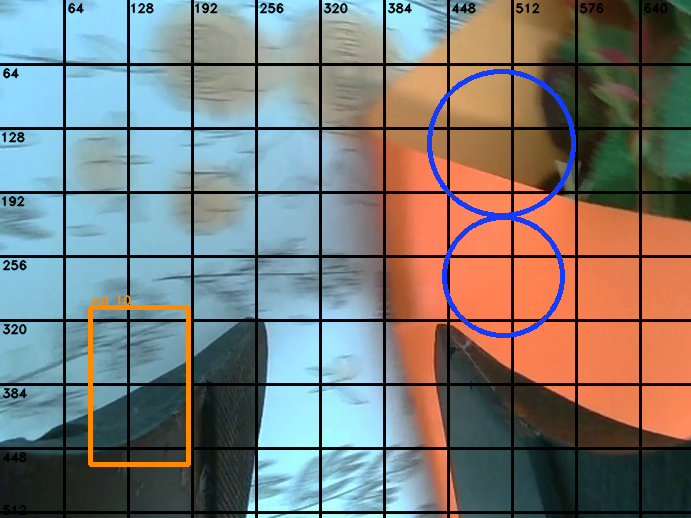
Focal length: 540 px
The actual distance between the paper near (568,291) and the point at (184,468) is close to 0.132 metres.
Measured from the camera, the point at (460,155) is 0.181 metres away.
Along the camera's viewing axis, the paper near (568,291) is 0.169 metres out.
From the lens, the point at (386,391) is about 0.174 metres away.
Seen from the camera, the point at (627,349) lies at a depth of 0.174 metres.
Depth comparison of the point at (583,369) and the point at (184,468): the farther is the point at (583,369).
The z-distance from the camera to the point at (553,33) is 0.195 metres.
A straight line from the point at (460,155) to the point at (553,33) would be 0.062 metres long.
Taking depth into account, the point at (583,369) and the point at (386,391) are 0.065 metres apart.
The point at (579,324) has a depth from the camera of 0.172 metres.
